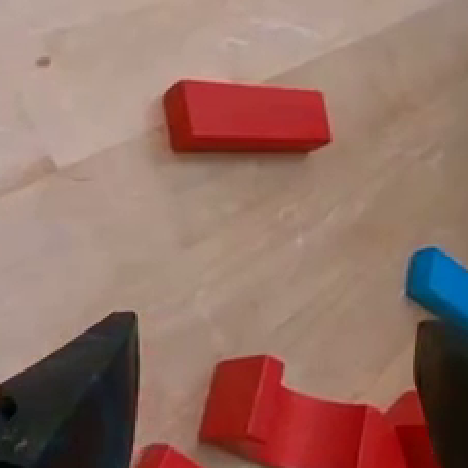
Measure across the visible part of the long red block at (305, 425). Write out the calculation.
Actual size ≈ 6.2 cm
Edge pixels: (210, 389), (365, 448)
Size in pixels = sqrt((365 - 210)^2 + (448 - 389)^2) = 166 px
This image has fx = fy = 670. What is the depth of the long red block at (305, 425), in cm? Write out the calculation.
Depth = focal length * actual size / size in pixels = 670 * 6.2 / 166 = 25.0 cm
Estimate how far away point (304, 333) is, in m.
0.28
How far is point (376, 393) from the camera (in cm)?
29.9
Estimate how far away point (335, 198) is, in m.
0.31
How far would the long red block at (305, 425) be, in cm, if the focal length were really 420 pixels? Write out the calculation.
Depth = focal length * actual size / size in pixels = 420 * 6.2 / 166 = 15.7 cm
